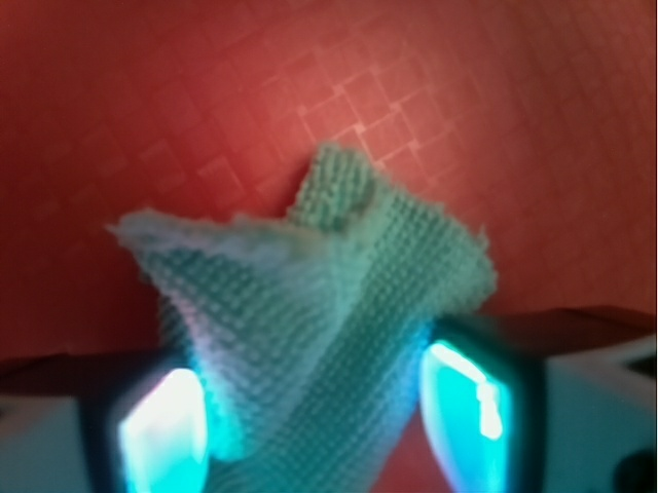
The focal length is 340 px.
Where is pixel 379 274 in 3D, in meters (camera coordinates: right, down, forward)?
(0.013, 0.004, 0.065)

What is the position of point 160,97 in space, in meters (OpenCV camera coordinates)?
(-0.029, -0.030, 0.064)

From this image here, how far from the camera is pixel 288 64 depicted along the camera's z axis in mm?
66

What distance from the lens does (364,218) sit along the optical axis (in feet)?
0.21

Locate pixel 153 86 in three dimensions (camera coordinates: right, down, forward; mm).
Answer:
(-31, -32, 64)

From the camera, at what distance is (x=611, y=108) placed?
74 mm

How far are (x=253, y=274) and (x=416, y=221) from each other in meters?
0.03

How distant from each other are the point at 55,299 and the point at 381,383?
6.9cm

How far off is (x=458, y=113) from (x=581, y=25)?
41 millimetres

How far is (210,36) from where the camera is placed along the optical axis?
0.06 meters

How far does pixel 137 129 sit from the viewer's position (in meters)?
0.06

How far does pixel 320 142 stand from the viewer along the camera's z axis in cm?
6.8

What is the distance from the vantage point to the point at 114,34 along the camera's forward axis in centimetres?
6.1

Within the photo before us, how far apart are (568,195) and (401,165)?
0.04 meters

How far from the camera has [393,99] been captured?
0.07 m

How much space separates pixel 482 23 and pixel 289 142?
0.05 meters

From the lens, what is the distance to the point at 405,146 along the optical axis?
7.0cm

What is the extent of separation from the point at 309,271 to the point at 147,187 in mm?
36
